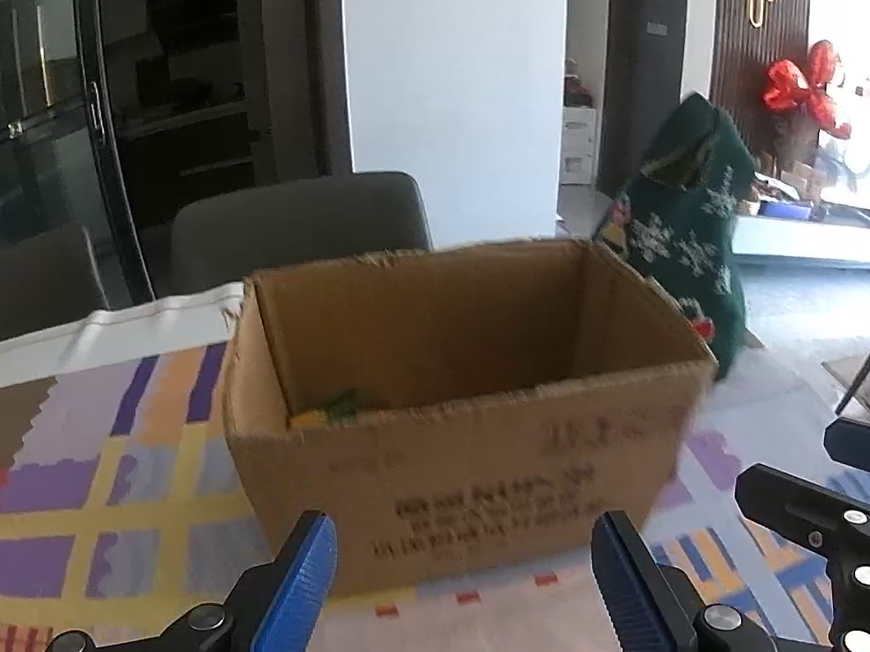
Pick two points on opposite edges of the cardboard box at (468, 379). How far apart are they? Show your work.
Physical size ≈ 19.9 cm
Edges: (450, 250), (494, 565)
Apparent size = √((494 − 450)² + (565 − 250)²) = 318 px
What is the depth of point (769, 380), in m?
0.46
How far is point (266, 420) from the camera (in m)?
0.28
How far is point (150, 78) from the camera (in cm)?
251.3
